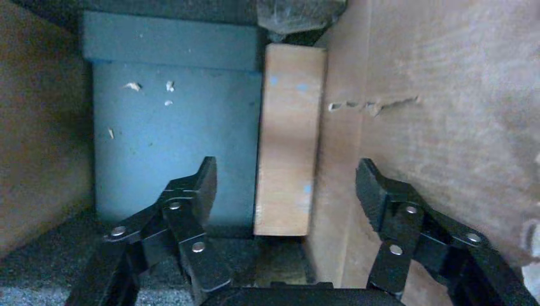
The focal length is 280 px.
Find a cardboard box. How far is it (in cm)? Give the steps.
Location: (288, 146)
Endpoints: (283, 236), (296, 45)
Apparent size = √((296 - 283)² + (236 - 45)²) = 191 px
Physical size ≈ 17.6 cm
Distance = focal length × physical size / apparent size = 280 × 17.6 / 191 = 25.8 cm
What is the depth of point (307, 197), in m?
0.27
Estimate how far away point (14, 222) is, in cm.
24.2
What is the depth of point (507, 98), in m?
0.09
